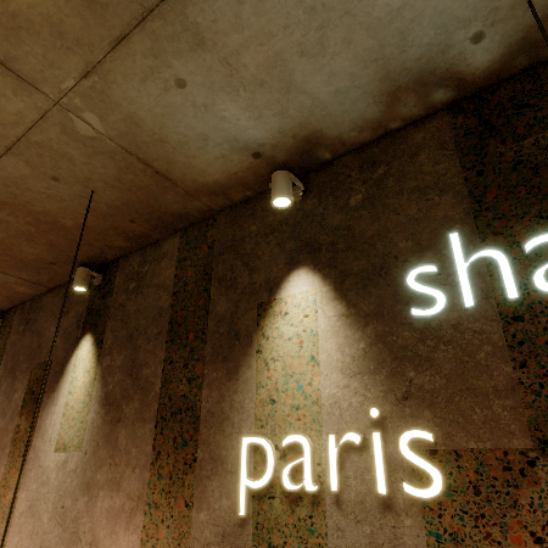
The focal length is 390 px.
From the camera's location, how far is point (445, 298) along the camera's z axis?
6.85 ft

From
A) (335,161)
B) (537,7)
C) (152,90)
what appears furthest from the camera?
(335,161)

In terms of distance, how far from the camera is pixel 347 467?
2076 mm

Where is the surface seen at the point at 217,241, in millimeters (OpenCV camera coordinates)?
(-507, -286, 3445)

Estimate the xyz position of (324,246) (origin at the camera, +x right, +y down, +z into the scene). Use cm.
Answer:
(35, -19, 272)

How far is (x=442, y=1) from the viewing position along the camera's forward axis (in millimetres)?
1973

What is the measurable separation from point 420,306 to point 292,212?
126 centimetres

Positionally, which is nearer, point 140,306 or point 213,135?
point 213,135

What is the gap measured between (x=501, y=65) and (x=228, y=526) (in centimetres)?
316

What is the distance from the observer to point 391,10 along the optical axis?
79.0 inches

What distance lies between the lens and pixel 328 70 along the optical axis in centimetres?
230

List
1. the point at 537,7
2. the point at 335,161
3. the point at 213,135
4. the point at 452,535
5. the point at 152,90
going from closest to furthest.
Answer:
the point at 452,535
the point at 537,7
the point at 152,90
the point at 213,135
the point at 335,161

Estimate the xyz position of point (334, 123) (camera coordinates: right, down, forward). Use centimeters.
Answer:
(40, -101, 265)

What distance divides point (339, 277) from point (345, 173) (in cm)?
81

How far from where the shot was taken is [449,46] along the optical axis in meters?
2.18

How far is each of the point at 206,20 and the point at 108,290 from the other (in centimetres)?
307

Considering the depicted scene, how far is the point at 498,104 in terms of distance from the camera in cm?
235

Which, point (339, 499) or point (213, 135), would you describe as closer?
point (339, 499)

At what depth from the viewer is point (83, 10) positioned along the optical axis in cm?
199

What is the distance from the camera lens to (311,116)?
260 cm

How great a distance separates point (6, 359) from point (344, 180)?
5.15m

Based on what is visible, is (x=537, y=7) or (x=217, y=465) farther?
(x=217, y=465)

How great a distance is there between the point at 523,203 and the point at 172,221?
279 cm
